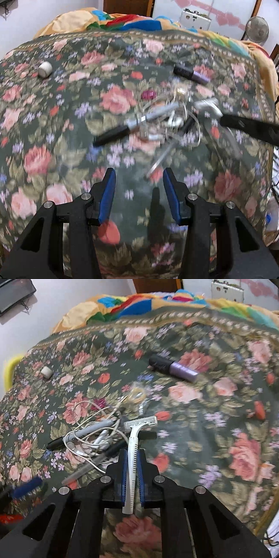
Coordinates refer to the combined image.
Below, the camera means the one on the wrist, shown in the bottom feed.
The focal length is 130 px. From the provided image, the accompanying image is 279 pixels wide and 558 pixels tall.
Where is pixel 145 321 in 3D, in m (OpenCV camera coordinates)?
(0.018, -0.224, 0.248)

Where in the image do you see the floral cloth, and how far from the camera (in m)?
(219, 429), 0.143 m

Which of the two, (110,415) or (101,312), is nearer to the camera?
(110,415)

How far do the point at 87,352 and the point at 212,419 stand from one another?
0.310 metres

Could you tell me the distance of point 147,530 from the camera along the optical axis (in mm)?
106

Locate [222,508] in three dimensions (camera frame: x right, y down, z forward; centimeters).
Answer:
(4.5, 4.7, 4.8)

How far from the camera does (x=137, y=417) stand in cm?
17.7

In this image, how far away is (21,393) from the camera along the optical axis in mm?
286

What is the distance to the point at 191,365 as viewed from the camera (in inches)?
7.70

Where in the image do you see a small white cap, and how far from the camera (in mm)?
[46,372], 291 mm

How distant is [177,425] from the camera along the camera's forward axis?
0.524ft

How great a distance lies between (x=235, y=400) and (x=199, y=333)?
0.131 metres

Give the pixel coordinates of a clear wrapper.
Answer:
[136,395]

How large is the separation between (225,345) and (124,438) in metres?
0.223

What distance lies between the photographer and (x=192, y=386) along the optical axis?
0.599 ft

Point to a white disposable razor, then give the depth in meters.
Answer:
(141, 423), 0.149 meters

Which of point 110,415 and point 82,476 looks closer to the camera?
point 82,476

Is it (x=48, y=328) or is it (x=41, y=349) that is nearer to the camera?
(x=41, y=349)

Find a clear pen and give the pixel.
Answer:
(82, 470)

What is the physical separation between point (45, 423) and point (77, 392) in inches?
3.55

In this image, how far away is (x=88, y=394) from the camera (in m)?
0.221

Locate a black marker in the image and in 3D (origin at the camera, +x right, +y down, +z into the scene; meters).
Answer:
[82, 434], at (-0.078, 0.022, 0.168)

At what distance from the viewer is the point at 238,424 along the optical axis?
0.452ft
